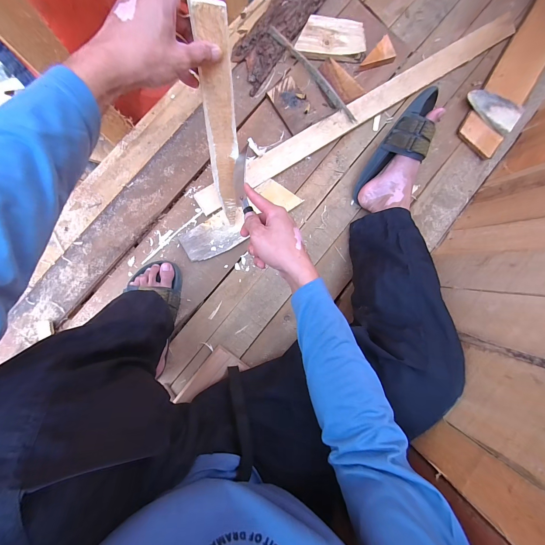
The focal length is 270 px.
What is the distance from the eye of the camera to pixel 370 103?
652mm

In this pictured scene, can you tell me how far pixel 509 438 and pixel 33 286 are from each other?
83.1 cm

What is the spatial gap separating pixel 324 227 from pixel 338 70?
1.239 ft

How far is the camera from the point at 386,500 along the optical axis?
263mm

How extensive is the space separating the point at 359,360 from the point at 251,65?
0.668 metres

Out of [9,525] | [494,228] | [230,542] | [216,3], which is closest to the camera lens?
[9,525]

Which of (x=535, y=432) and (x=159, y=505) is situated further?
(x=535, y=432)

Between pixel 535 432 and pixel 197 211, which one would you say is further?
pixel 197 211

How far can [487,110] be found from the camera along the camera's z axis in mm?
701

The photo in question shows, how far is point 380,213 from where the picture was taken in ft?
1.977

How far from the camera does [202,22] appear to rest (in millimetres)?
289

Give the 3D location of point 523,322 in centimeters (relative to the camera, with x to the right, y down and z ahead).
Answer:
(35.9, 7.1, 38.1)

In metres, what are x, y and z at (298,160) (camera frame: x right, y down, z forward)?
(0.063, -0.265, 0.632)

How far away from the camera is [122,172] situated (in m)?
0.589

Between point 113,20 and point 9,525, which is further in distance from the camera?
point 113,20

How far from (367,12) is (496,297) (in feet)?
2.488

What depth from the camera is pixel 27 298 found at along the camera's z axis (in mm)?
561

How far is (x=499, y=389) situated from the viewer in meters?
0.347

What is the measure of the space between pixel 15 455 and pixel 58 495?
0.033m

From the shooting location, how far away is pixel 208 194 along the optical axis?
59.0 cm

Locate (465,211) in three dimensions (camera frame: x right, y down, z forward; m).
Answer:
(0.512, -0.162, 0.705)

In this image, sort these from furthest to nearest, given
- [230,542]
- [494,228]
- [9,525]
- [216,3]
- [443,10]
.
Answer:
[443,10]
[494,228]
[216,3]
[230,542]
[9,525]

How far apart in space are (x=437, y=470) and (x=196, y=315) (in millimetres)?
498
